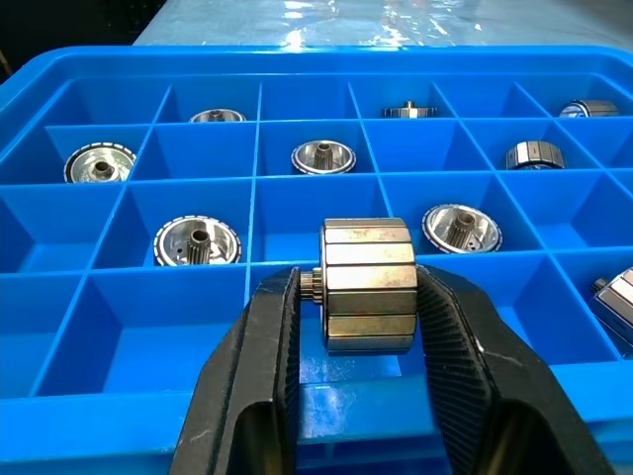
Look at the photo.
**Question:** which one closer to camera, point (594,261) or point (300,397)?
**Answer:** Point (300,397)

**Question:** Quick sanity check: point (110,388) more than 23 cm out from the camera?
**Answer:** Nope

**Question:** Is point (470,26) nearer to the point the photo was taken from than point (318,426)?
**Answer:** Nope

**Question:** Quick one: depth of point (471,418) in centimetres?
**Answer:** 6.4 cm

